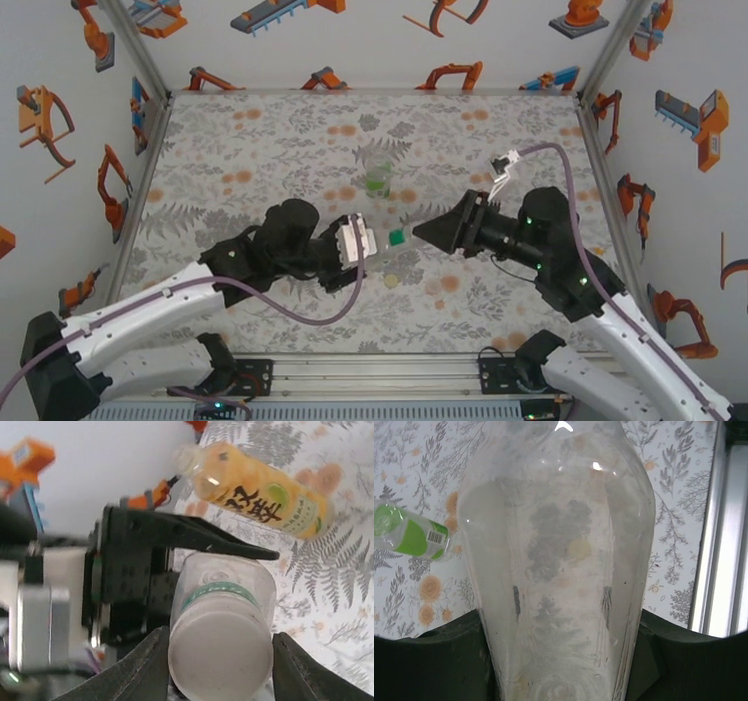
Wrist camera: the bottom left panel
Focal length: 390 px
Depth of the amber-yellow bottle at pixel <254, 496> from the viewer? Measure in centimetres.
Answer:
Depth: 39 centimetres.
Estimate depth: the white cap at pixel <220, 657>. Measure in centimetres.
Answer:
Roughly 13 centimetres.
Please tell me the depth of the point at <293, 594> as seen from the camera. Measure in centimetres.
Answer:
49 centimetres.
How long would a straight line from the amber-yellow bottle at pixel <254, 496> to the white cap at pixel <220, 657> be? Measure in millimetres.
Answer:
~285 millimetres
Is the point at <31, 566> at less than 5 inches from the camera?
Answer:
No.
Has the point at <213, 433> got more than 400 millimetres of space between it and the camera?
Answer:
Yes.
